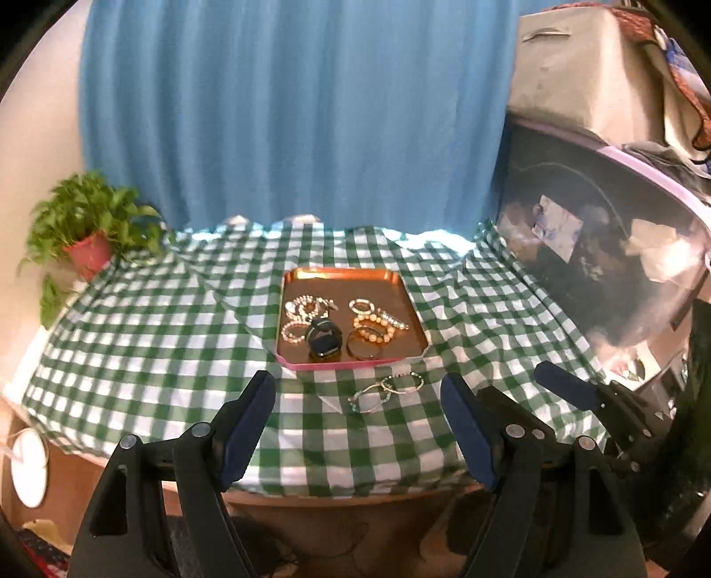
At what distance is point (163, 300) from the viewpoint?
1.604 feet

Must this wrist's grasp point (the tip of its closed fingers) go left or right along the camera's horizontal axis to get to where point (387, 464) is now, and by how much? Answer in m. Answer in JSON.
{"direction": "right", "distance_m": 0.041}

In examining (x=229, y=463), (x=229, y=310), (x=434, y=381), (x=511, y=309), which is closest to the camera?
(x=229, y=463)

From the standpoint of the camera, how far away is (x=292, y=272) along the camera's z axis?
1.909 ft

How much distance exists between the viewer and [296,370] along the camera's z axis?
40.6cm

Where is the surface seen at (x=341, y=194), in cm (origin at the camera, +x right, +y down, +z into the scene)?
(-3.7, -27.6, 67.0)

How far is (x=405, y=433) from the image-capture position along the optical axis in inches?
13.49

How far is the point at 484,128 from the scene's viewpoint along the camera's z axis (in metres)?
0.56

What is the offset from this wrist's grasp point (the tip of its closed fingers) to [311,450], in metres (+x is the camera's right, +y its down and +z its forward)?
(-0.058, 0.158, 0.183)

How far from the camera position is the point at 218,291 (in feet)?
1.72

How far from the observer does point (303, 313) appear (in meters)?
0.50

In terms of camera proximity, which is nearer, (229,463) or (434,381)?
(229,463)

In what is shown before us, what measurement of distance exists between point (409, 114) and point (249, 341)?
61.2 cm

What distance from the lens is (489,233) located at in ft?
2.58

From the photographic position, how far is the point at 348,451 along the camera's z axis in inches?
12.52

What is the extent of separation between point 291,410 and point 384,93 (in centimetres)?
68.0

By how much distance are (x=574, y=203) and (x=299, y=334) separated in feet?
2.12

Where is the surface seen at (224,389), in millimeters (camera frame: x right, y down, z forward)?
(-199, 134, 363)

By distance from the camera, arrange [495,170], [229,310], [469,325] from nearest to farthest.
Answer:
[229,310], [469,325], [495,170]

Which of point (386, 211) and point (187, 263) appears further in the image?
point (386, 211)

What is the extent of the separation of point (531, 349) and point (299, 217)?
0.71m

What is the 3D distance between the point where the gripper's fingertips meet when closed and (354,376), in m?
0.29

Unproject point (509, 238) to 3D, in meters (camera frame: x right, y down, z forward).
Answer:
(0.467, -0.191, 0.725)

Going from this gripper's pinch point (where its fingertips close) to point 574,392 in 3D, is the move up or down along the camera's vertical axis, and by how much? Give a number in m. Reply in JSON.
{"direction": "down", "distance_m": 0.030}

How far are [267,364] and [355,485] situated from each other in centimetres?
22.7

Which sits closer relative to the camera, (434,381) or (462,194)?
(434,381)

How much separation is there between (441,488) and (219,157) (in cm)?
90.5
